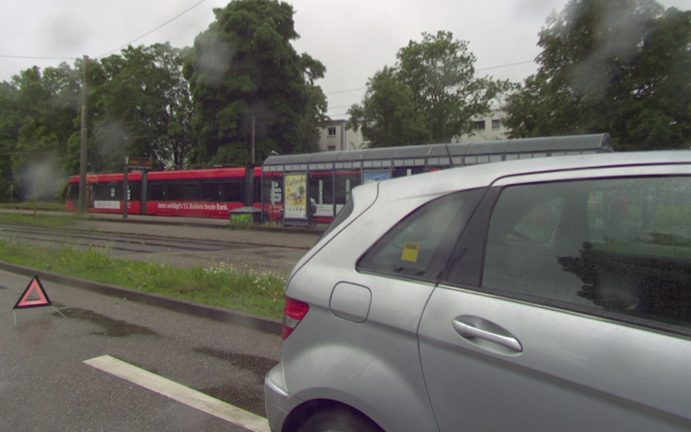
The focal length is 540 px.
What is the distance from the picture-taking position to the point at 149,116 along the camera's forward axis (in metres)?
50.6

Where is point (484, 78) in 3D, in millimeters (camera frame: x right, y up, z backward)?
(17689, 17155, -69949)

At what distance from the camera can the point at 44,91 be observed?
7043 centimetres

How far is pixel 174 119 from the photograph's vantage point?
52.5m

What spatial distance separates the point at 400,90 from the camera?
5188 cm

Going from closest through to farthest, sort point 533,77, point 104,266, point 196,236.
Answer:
point 104,266, point 196,236, point 533,77

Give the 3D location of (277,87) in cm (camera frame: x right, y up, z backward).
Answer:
(-596, 1086, -4601)

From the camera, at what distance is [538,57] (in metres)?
50.7

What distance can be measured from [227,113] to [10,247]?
3345 cm

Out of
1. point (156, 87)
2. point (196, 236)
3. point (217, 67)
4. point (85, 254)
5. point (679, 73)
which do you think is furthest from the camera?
point (156, 87)

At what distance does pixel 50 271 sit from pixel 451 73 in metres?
61.6

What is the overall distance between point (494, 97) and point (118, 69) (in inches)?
1795

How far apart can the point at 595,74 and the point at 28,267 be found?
44.0m

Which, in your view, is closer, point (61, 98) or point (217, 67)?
point (217, 67)

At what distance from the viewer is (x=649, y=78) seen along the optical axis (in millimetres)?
41737

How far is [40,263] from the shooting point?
9801mm

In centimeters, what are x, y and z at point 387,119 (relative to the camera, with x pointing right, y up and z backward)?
(407, 913, -5276)

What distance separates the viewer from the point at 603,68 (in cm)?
4134

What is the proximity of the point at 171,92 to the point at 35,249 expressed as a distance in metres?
45.2

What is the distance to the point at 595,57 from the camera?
139 feet

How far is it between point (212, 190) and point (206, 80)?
1248cm

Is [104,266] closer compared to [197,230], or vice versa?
[104,266]

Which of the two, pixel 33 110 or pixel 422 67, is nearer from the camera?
pixel 422 67
